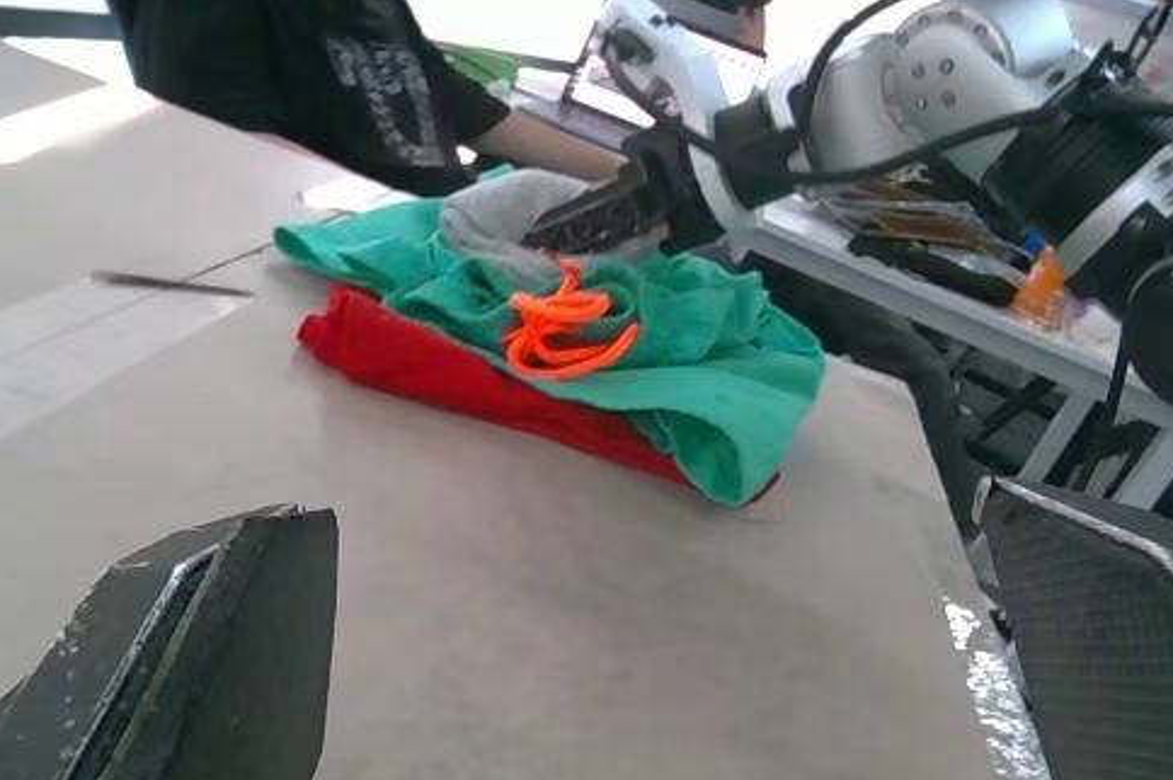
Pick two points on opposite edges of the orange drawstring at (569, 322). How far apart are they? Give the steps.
True size ≈ 5.1 cm
Endpoints: (522, 372), (601, 290)
Size in pixels = √((601 − 522)² + (372 − 290)²) = 114 px
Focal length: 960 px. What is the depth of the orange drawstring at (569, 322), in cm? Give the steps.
Depth = focal length × true size ÷ size in pixels = 960 × 5.1 ÷ 114 = 42.9 cm
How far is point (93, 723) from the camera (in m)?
0.060
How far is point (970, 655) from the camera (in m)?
0.373
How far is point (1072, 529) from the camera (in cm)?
8.4
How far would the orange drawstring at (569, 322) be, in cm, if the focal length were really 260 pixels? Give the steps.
Depth = focal length × true size ÷ size in pixels = 260 × 5.1 ÷ 114 = 11.6 cm
